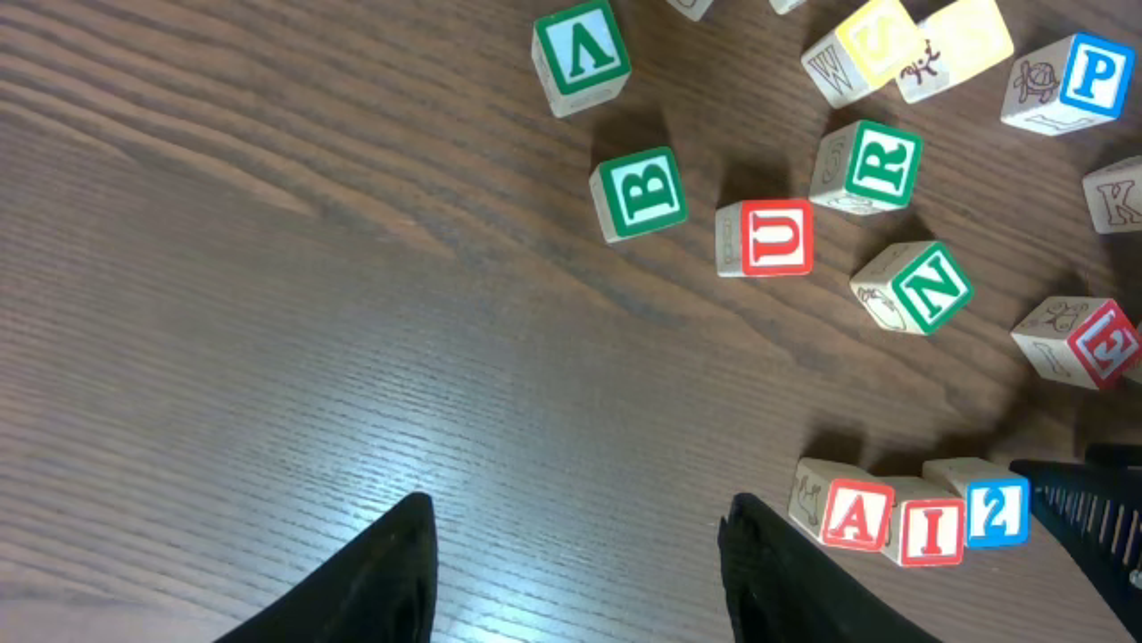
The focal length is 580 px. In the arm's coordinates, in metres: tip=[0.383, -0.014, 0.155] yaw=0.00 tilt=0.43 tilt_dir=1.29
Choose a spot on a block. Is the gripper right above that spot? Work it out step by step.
Block: at (1067, 83)
Where the gripper would land: (526, 381)
Gap right in the picture ~ 0.225 m
Gap up in the picture ~ 0.130 m
Picture right, in the arm's axes = (cos(yaw), sin(yaw)) = (cos(0.00), sin(0.00)) = (1.000, 0.000)
Picture up, in the arm's axes = (-sin(yaw), cos(yaw)) = (0.000, 1.000)
Move = gap right * picture right + gap up * picture up = 0.225 * (1.000, 0.000) + 0.130 * (0.000, 1.000) = (0.225, 0.130) m
New position = tip + move = (0.383, -0.014) + (0.225, 0.130) = (0.608, 0.116) m
Length of the move = sqrt(0.225**2 + 0.130**2) = 0.260 m
Lined up (within 0.02 m)? 0.260 >= 0.02, so no
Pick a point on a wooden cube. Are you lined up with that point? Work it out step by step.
Wooden cube: at (1076, 338)
Where the gripper would land: (526, 381)
Gap right in the picture ~ 0.237 m
Gap up in the picture ~ 0.022 m
Picture right, in the arm's axes = (cos(yaw), sin(yaw)) = (cos(0.00), sin(0.00)) = (1.000, 0.000)
Picture up, in the arm's axes = (-sin(yaw), cos(yaw)) = (0.000, 1.000)
Move = gap right * picture right + gap up * picture up = 0.237 * (1.000, 0.000) + 0.022 * (0.000, 1.000) = (0.237, 0.022) m
New position = tip + move = (0.383, -0.014) + (0.237, 0.022) = (0.620, 0.008) m
Length of the move = sqrt(0.237**2 + 0.022**2) = 0.238 m
Lined up (within 0.02 m)? 0.238 >= 0.02, so no
